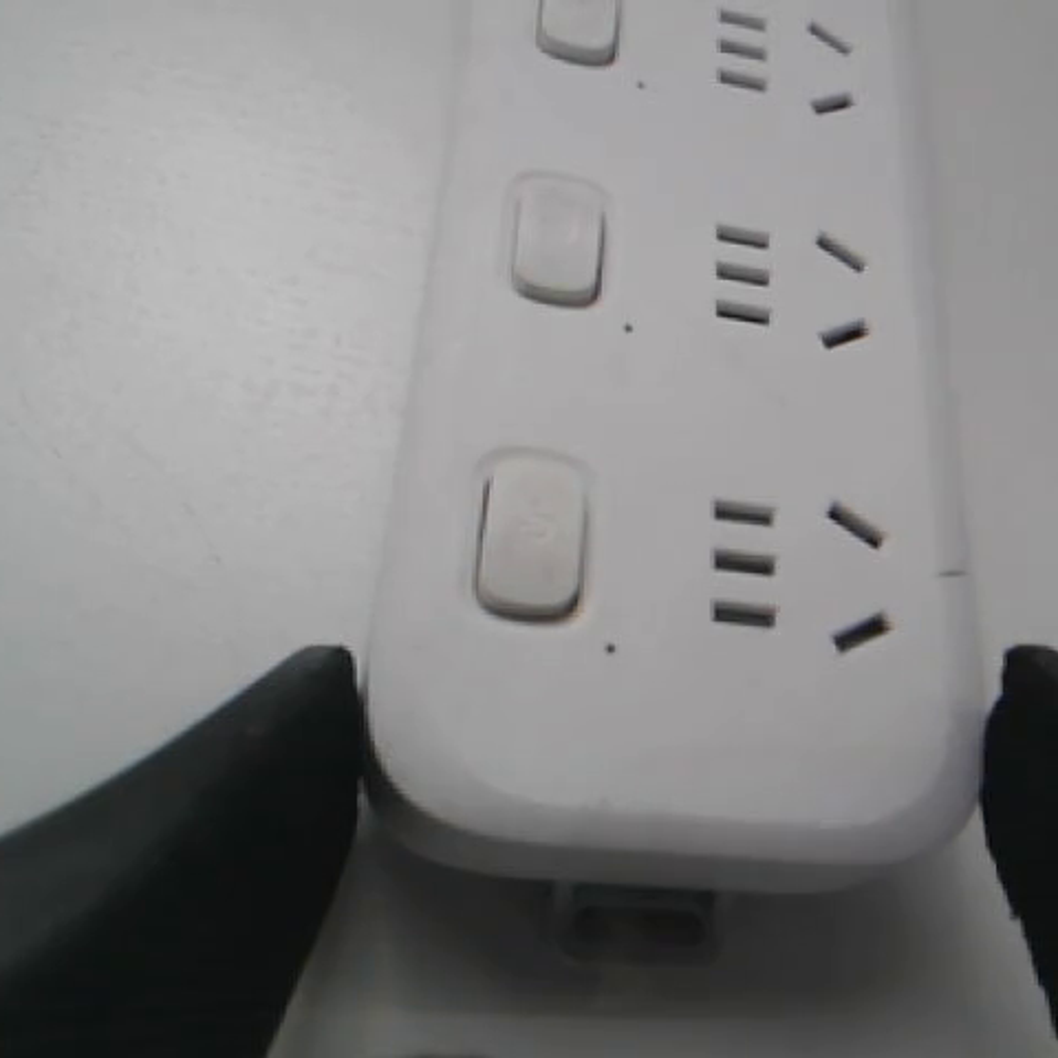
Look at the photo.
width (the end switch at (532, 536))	1.2 cm
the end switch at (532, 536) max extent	2.0 cm
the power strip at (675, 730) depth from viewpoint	11.6 cm
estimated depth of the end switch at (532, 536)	12.3 cm
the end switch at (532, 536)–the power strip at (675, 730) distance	2.7 cm
